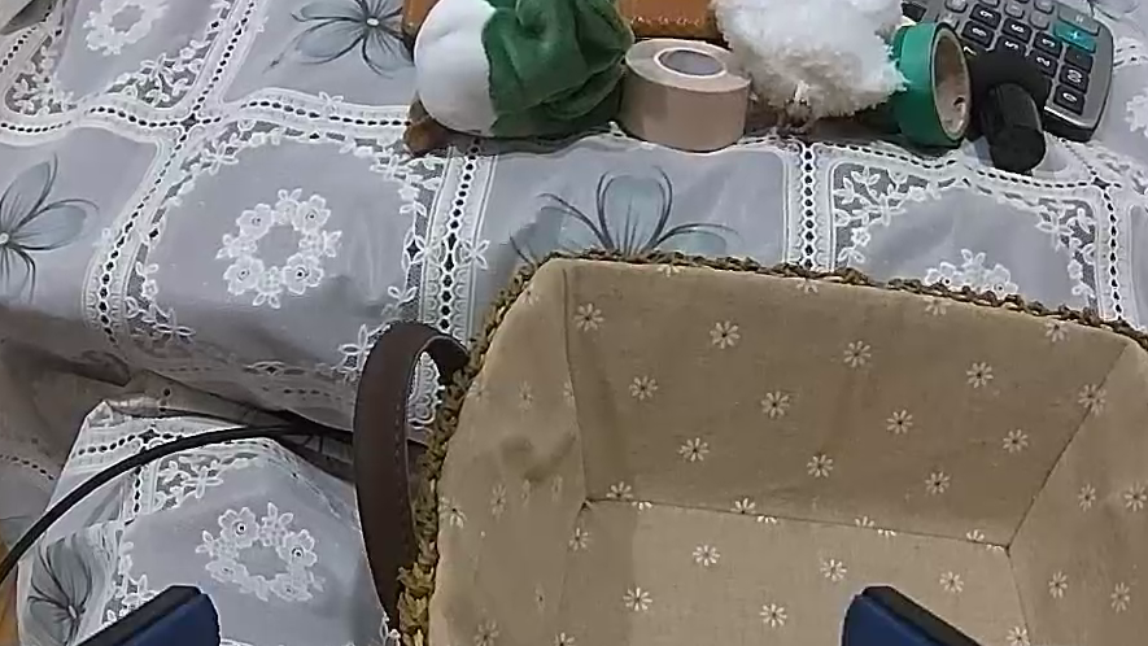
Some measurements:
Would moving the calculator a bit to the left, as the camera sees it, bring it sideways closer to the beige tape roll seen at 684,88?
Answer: yes
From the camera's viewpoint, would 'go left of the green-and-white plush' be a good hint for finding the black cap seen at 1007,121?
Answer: no
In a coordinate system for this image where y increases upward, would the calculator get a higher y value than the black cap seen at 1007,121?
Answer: yes
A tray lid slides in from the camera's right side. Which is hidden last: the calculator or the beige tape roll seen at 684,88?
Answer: the beige tape roll
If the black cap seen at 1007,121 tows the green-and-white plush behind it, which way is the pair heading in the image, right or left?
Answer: right
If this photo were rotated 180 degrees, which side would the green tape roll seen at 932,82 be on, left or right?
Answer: left
